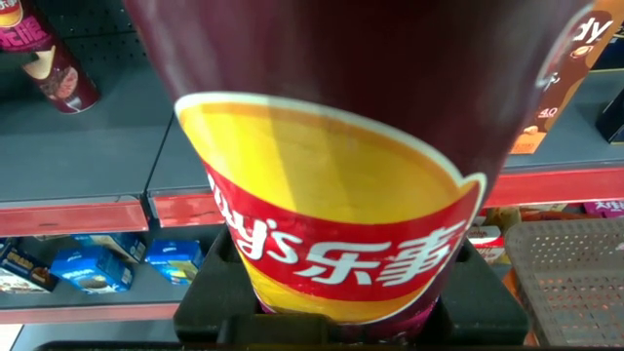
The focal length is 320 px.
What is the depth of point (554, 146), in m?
0.372
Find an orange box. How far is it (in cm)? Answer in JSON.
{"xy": [599, 23], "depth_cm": 24.4}
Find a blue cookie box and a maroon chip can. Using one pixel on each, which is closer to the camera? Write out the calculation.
Blue cookie box: at (90, 262), depth ≈ 65.0 cm
Maroon chip can: at (63, 82), depth ≈ 46.5 cm
Depths: 46.5 < 65.0
Answer: maroon chip can
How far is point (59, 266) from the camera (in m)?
0.653
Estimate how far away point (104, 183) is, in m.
0.406
